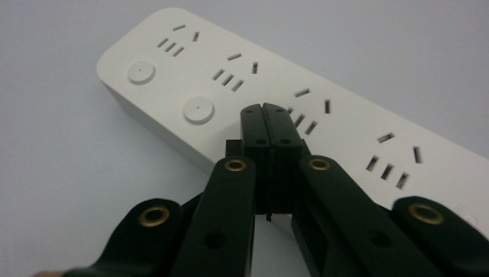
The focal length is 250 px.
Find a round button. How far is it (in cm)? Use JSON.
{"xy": [141, 72], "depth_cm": 13.1}
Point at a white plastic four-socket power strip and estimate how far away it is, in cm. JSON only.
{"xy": [183, 73], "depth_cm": 13.1}
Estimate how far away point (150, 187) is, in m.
0.137
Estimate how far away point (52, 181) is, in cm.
14.2
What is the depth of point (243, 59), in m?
0.132
